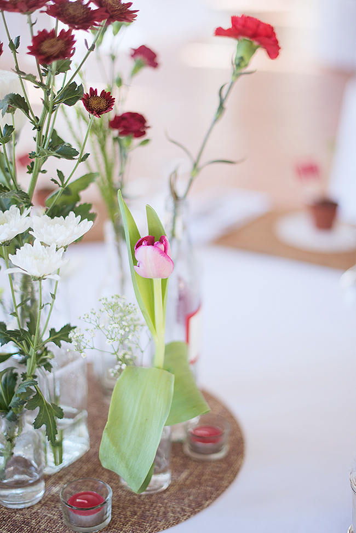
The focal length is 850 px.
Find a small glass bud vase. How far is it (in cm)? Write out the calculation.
Pixel: (71, 405)
Opposite edges: (65, 465), (68, 345)
Size in the image = √((68 - 65)² + (465 - 345)²) = 120 px
Real size ≈ 12.2 cm
Depth = focal length · real size / size in the image = 850 · 12.2 / 120 = 86.4 cm
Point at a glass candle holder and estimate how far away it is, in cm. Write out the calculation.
Pixel: (207, 437)
Opposite edges: (193, 457), (222, 416)
Size in the image = √((222 - 193)² + (457 - 416)²) = 50 px
Real size ≈ 5.4 cm
Depth = focal length · real size / size in the image = 850 · 5.4 / 50 = 91.8 cm
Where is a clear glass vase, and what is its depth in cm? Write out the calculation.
Pixel: (183, 293)
Opposite edges: (180, 199), (183, 439)
Size in the image = √((183 - 180)² + (439 - 199)²) = 240 px
Real size ≈ 26.5 cm
Depth = focal length · real size / size in the image = 850 · 26.5 / 240 = 93.9 cm
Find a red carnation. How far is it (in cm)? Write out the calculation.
Pixel: (252, 33)
Opposite edges: (216, 28), (279, 45)
Size in the image = √((279 - 216)² + (45 - 28)²) = 65 px
Real size ≈ 6.1 cm
Depth = focal length · real size / size in the image = 850 · 6.1 / 65 = 79.8 cm
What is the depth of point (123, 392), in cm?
78.2
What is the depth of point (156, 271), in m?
0.73
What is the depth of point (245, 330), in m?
1.18
